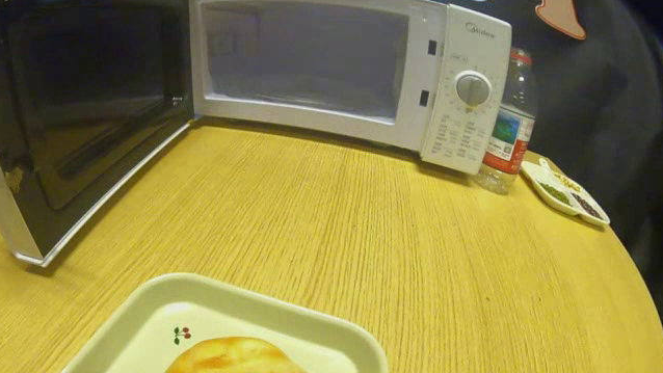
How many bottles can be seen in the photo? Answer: There is one bottle in the photo.
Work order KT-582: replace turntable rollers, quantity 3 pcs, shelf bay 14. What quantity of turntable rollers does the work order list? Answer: The work order lists 3 pcs of turntable rollers.
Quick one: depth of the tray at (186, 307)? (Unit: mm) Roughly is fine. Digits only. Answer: 181
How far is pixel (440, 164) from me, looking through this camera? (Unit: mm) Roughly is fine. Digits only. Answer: 412
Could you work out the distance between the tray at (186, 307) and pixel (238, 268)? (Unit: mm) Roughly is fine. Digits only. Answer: 51
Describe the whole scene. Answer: A white microwave stands with its door open on a light wooden table, with a clear plastic bottle next to it. A divided white dish holding small portions of differently coloured contents sits at the right edge of the table. In the foreground is a pale tray with a cherry design and a golden-brown, bread-like item on it.
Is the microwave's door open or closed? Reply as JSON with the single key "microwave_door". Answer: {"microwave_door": "open"}
